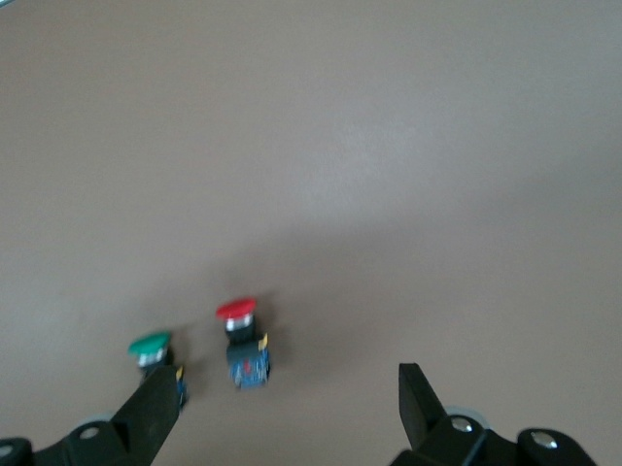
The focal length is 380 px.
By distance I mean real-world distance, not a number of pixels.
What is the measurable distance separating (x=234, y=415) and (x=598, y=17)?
0.523 metres

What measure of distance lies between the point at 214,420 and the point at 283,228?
21.5 cm

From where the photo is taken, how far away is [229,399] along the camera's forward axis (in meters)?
0.389

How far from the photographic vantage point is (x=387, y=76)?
1.180 ft

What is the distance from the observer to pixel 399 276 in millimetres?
372

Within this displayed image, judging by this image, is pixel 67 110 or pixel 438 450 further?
pixel 67 110

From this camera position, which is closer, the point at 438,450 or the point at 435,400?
the point at 438,450

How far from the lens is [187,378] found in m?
0.389

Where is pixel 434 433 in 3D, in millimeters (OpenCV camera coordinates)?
(33, 54, 102)

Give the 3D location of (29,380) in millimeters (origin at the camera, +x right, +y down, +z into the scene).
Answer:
(-301, 155, 396)

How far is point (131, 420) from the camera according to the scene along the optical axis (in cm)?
11.4

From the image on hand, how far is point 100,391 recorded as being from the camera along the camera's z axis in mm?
393

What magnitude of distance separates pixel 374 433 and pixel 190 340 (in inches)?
8.33

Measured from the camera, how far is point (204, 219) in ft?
1.236

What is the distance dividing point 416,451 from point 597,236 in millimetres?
374

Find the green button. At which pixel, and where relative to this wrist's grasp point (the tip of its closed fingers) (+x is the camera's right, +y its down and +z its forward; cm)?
(154, 349), offset (-14.3, 5.1, 19.8)

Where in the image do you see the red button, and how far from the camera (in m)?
[244,340], 0.361 m

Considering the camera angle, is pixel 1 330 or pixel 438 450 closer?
pixel 438 450

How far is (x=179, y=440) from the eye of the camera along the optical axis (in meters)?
0.393
